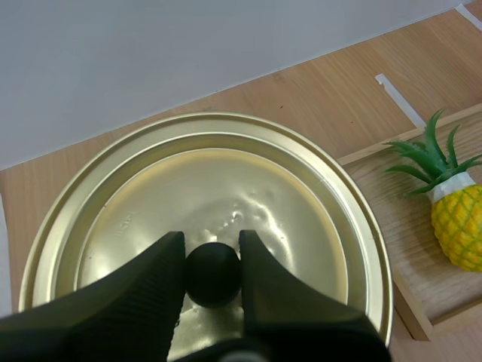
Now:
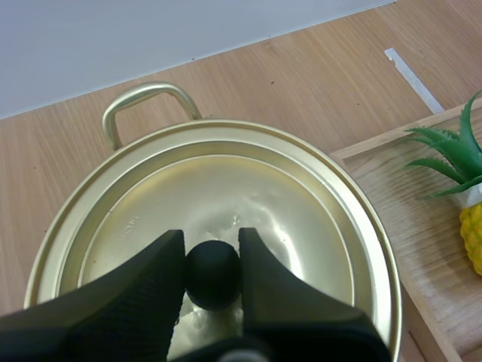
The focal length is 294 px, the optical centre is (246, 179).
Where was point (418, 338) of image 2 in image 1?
[398, 307]
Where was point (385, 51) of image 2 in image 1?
[376, 77]
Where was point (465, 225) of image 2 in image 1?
[433, 217]
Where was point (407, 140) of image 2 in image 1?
[391, 151]
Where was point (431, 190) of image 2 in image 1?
[411, 191]
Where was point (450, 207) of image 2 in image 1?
[427, 204]
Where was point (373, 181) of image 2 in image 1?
[364, 184]
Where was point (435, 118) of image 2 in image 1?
[414, 132]
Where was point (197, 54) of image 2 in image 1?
[220, 86]
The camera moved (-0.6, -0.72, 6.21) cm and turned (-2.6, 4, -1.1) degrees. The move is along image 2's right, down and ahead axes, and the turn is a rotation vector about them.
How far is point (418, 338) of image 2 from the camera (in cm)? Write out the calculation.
In image 1: (398, 307)
Lens distortion: small
With the camera's turn undone = (398, 307) rotated by (2.6, -4, 1.1) degrees = (368, 290)
Shift in x = 368 - 418 = -50 px
Pixels from centre = 368 - 246 = 122 px
Depth = (focal length × move right - pixels from centre × move ahead) / shift = (294 × (-0.6) - 122 × 6.21) / (-50) = (-176.4 - 757.62) / (-50) = -934.02 / (-50) = 18.7 cm
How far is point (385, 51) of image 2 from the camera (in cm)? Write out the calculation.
In image 1: (376, 77)
Lens distortion: small
With the camera's turn undone = (376, 77) rotated by (2.6, -4, 1.1) degrees = (356, 67)
Shift in x = 356 - 385 = -29 px
Pixels from centre = 356 - 246 = 110 px
Depth = (focal length × move right - pixels from centre × move ahead) / shift = (294 × (-0.6) - 110 × 6.21) / (-29) = (-176.4 - 683.1) / (-29) = -859.5 / (-29) = 29.6 cm
